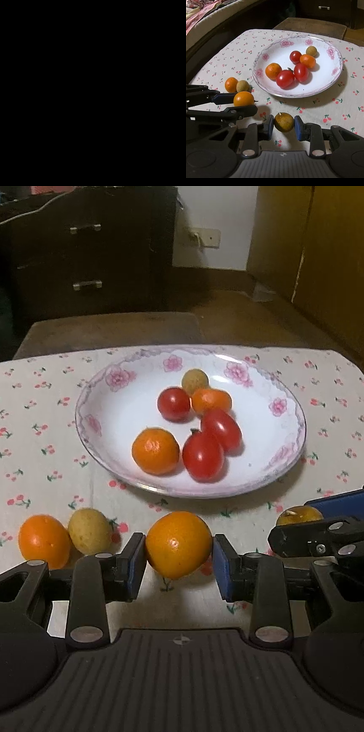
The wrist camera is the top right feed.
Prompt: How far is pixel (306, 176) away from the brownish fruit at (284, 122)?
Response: About 94 mm.

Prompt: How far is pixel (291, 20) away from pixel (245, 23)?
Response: About 241 mm.

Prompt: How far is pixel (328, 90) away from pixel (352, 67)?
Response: About 89 mm.

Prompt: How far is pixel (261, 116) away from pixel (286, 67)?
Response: About 122 mm.

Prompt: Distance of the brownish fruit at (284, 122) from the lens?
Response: About 133 mm.

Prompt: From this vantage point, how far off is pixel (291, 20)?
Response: About 459 mm.

